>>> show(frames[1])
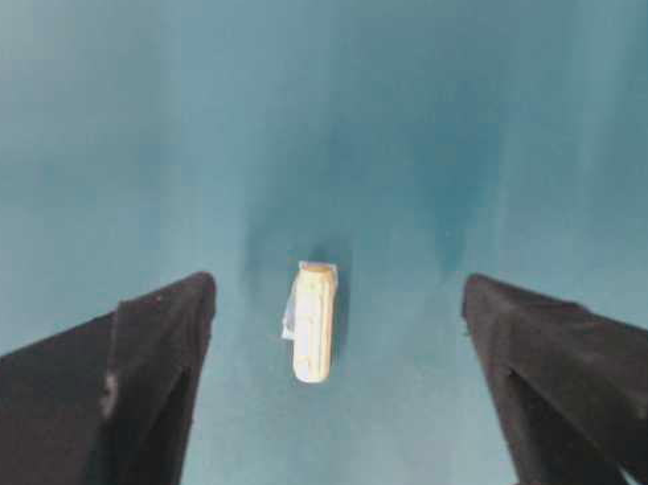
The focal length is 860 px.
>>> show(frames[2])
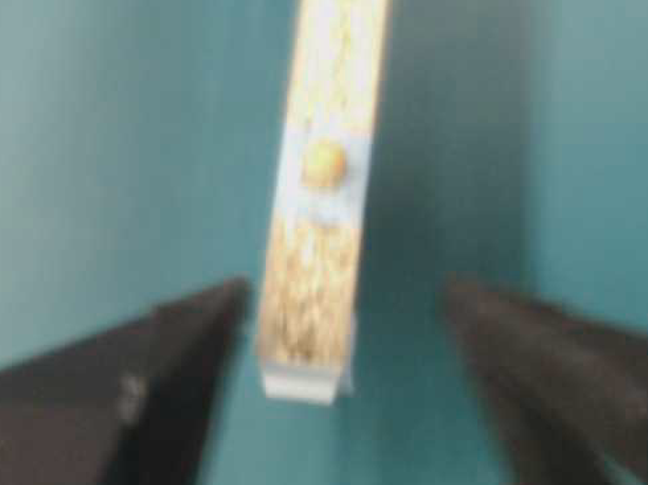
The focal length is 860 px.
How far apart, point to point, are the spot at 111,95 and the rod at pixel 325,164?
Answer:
0.071m
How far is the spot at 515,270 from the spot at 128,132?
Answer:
0.094m
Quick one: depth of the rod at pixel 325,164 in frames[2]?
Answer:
0.161m
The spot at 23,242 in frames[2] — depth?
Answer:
0.193m
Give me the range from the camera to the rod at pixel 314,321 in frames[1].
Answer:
0.153m
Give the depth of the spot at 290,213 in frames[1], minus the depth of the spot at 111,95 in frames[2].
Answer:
-0.051m
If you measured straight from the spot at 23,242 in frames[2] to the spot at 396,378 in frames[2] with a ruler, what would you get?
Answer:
0.089m
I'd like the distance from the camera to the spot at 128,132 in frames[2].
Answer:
0.202m
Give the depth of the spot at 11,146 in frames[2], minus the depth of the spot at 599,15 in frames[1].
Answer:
0.051m
